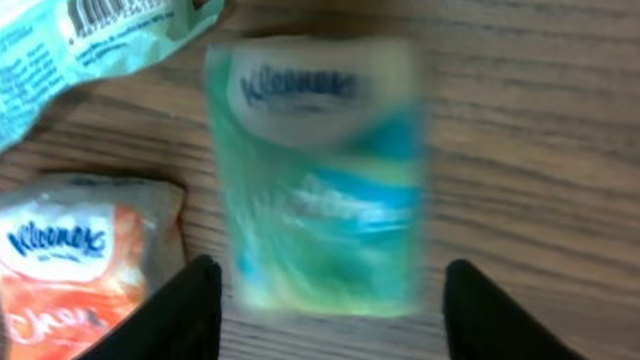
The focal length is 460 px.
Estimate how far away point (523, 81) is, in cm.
13.9
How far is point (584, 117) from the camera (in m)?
0.141
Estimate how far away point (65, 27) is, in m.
0.117
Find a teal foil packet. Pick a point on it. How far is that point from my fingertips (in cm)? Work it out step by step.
Where the fingertips would meet: at (343, 282), depth ≈ 9.5 cm
Teal foil packet: at (312, 99), depth ≈ 10.3 cm
Ahead = object depth − fingertip depth = 10.3 − 9.5 = 0.8 cm
Right of the fingertips ≈ -0.7 cm
Down from the fingertips ≈ -3.8 cm
Distance = √(ahead² + right² + down²) = √(0.8² + (-0.7)² + (-3.8)²) = 3.9 cm
